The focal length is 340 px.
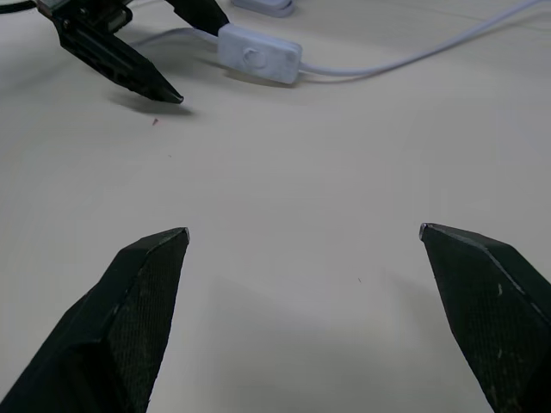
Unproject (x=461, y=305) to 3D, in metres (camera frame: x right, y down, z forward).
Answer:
(0.045, 0.024, 0.080)

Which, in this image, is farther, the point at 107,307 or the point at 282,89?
the point at 282,89

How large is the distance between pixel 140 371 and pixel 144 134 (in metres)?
0.181

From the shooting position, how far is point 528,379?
0.196 ft

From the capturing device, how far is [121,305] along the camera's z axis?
0.061m

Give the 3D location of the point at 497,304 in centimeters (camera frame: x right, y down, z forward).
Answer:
(4.6, 2.0, 6.8)

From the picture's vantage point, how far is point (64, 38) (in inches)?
8.34

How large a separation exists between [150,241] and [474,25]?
12.27 inches

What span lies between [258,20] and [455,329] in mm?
294

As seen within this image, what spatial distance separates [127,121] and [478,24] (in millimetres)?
283

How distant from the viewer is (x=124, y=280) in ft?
0.215

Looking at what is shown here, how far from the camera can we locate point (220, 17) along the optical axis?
0.251 m

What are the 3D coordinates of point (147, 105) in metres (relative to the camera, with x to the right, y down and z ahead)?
(-0.086, -0.071, 0.236)

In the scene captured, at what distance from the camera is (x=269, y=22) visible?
29.3 cm

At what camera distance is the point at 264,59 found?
233mm

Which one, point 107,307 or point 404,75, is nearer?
point 107,307

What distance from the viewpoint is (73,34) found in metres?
0.208

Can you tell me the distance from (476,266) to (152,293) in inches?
2.82

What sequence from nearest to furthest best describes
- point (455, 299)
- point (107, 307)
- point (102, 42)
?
point (107, 307) → point (455, 299) → point (102, 42)

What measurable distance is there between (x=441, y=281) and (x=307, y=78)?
0.193 meters

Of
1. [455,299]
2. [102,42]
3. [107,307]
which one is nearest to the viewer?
[107,307]

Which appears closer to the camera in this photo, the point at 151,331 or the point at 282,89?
the point at 151,331

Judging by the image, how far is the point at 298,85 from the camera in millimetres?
242
